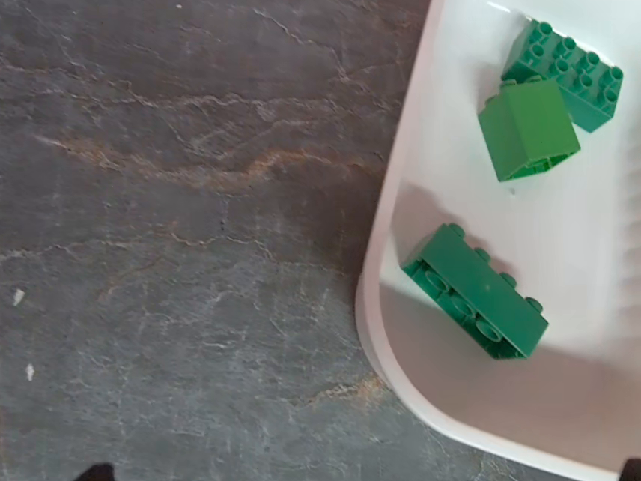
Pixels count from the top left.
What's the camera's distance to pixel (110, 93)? Approximately 249 mm.
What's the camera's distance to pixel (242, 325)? Approximately 236 mm.
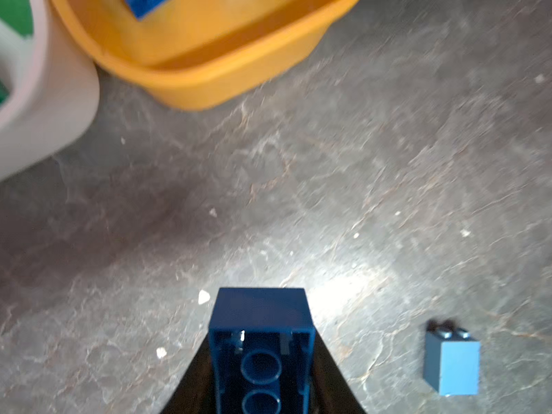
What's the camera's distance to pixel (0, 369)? Approximately 151 mm.
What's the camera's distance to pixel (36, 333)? Approximately 154 mm.
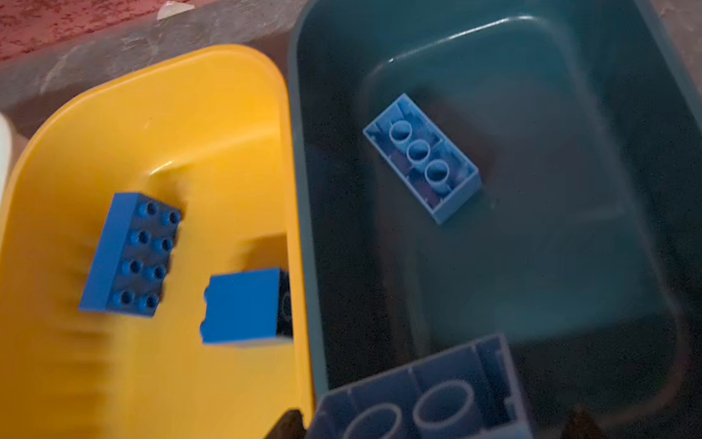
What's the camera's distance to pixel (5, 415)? Approximately 236 mm.
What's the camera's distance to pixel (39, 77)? Approximately 408 mm.
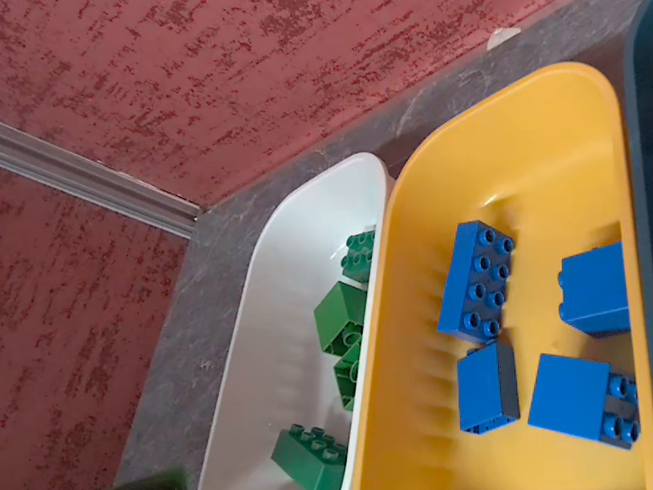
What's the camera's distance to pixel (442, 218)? Approximately 364 mm.
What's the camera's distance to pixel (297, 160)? Approximately 667 mm.
